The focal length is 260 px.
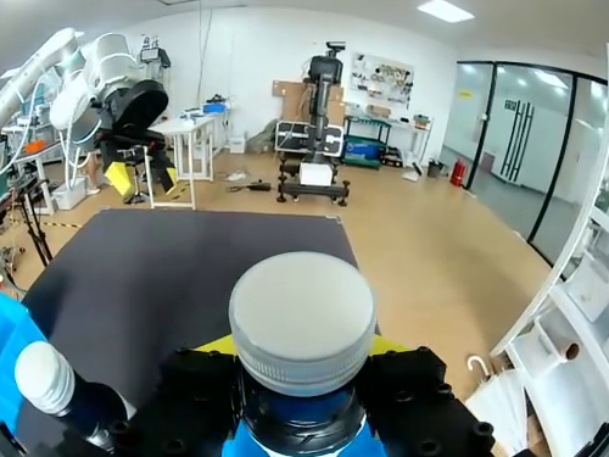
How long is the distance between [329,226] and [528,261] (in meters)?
2.68

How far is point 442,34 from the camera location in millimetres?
2948

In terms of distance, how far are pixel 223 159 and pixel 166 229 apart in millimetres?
3197

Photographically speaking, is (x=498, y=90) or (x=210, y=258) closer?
(x=210, y=258)

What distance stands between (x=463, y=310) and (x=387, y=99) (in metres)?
3.63

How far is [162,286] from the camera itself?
15.11 inches

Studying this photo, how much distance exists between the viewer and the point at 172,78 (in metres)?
3.32

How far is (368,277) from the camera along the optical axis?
5.436 ft

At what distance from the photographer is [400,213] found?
2.49 meters

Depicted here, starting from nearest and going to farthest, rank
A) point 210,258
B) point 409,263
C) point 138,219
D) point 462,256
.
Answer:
point 210,258 → point 138,219 → point 409,263 → point 462,256

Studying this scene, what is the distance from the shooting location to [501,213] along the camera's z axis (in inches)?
110.21

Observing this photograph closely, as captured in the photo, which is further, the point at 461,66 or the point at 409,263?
the point at 461,66

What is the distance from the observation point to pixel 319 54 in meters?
3.38

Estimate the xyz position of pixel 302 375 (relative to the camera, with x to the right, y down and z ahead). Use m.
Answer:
(-0.001, 0.041, 0.063)

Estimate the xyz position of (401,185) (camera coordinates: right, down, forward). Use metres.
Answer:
(1.272, -0.573, 3.213)

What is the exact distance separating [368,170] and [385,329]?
9.057ft

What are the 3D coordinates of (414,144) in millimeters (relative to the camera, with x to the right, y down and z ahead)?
(1938, -1514, 4117)

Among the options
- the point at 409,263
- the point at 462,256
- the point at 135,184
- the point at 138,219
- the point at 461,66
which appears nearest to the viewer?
the point at 138,219

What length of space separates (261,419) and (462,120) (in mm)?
4792

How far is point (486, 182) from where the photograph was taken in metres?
3.09

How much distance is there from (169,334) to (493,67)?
15.176ft

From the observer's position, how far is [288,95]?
3488 mm

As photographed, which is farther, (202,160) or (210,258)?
(202,160)
